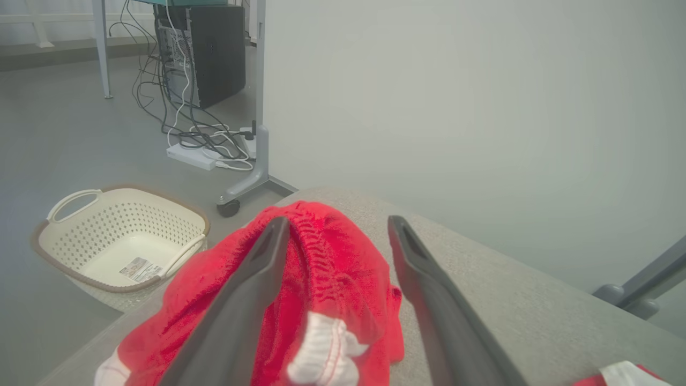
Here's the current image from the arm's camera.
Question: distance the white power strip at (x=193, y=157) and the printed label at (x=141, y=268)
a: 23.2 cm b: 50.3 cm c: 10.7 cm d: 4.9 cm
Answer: b: 50.3 cm

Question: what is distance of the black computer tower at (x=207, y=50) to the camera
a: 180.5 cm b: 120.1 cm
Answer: b: 120.1 cm

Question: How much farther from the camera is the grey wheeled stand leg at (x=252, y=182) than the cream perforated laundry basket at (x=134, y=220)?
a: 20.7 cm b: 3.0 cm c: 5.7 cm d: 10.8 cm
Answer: a: 20.7 cm

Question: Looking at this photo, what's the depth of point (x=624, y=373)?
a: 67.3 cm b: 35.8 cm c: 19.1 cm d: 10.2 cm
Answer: c: 19.1 cm

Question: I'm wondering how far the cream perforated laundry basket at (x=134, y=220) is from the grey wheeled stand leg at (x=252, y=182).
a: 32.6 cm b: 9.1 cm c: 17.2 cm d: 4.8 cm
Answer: a: 32.6 cm

